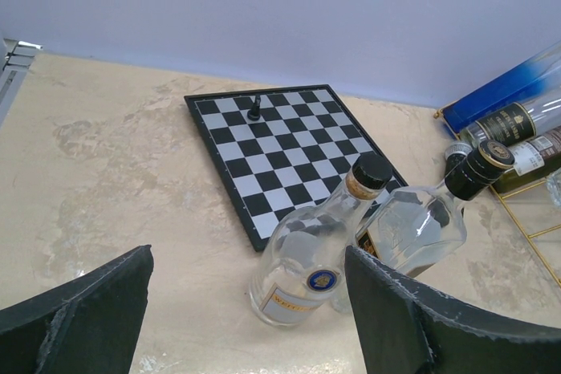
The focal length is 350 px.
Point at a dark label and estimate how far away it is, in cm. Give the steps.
Pixel: (508, 126)
Opposite edges: (499, 110), (514, 143)
Apparent span = √((514 − 499)² + (143 − 110)²) = 36 px
True span ≈ 7.2 cm
Depth = focal length × true span ÷ apparent span = 350 × 7.2 ÷ 36 = 70.0 cm
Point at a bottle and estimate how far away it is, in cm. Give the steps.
Pixel: (543, 152)
Opposite edges: (541, 135), (556, 170)
Apparent span = √((556 − 541)² + (170 − 135)²) = 38 px
True span ≈ 6.8 cm
Depth = focal length × true span ÷ apparent span = 350 × 6.8 ÷ 38 = 62.6 cm
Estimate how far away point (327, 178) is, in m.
0.568
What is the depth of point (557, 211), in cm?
70.4
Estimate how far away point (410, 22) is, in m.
0.671
